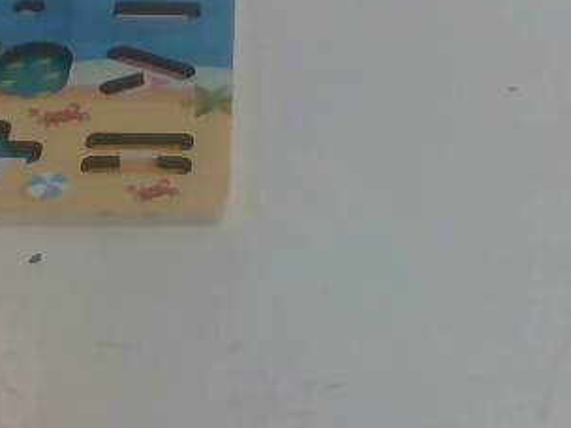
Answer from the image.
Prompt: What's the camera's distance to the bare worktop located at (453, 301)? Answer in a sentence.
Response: The bare worktop located at (453, 301) sits about 34.3 centimetres away.

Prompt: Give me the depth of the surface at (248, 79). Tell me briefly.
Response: Around 44.4 centimetres.

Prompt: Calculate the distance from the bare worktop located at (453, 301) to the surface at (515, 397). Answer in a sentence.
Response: The distance is about 4.2 centimetres.

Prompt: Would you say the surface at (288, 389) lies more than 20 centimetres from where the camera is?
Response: Yes.

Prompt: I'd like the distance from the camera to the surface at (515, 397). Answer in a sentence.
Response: It's 31.1 centimetres away.

